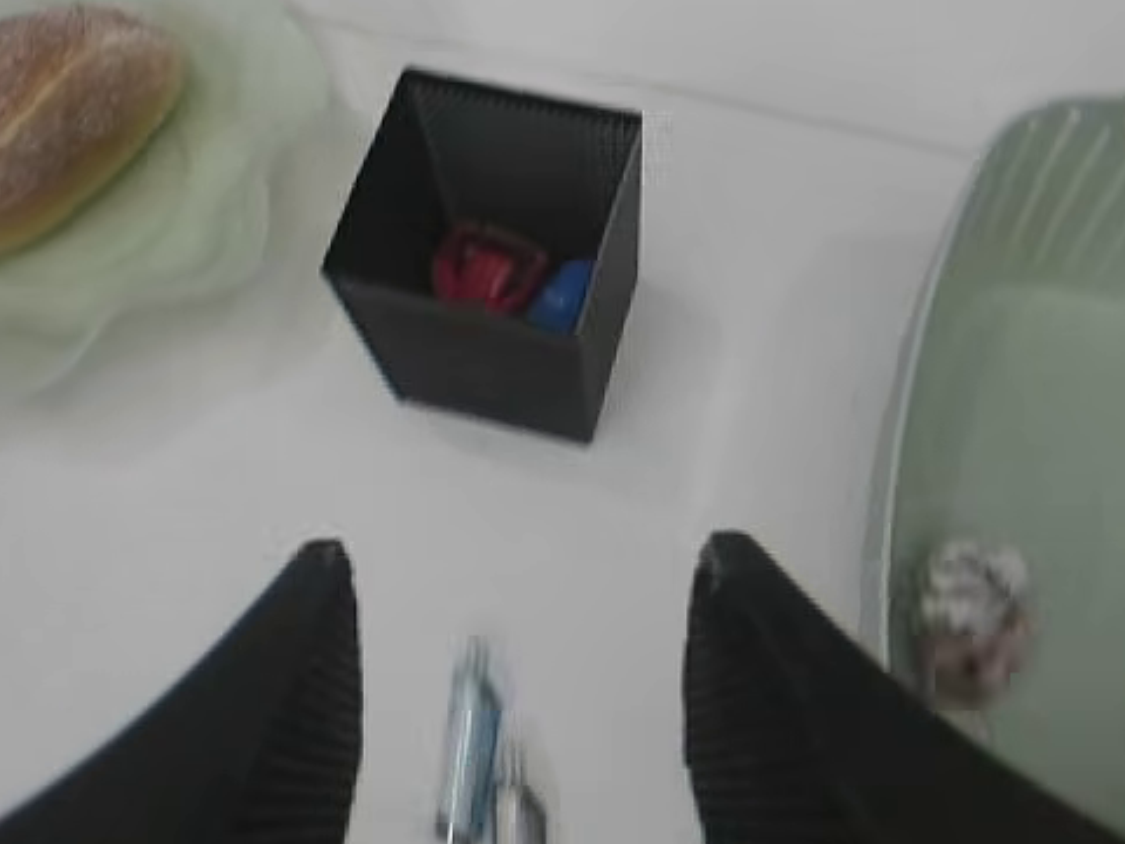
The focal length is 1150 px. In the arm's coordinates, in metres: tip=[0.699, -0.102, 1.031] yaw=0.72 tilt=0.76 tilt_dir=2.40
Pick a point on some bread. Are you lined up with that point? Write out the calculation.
Bread: pixel (31, 116)
Spot straight below the gripper: (583, 667)
Gap right in the image ~ -0.184 m
Gap up in the image ~ 0.184 m
Image right, in the arm's axes = (cos(yaw), sin(yaw)) = (cos(0.72), sin(0.72)) = (0.752, 0.659)
Image up, in the arm's axes = (-sin(yaw), cos(yaw)) = (-0.659, 0.752)
Move = gap right * image right + gap up * image up = -0.184 * (0.752, 0.659) + 0.184 * (-0.659, 0.752) = (-0.260, 0.017) m
Target = tip + move = (0.699, -0.102) + (-0.260, 0.017) = (0.439, -0.085) m
Length of the move = sqrt((-0.260)**2 + 0.017**2) = 0.261 m
Lined up (within 0.02 m)? 0.261 >= 0.02, so no
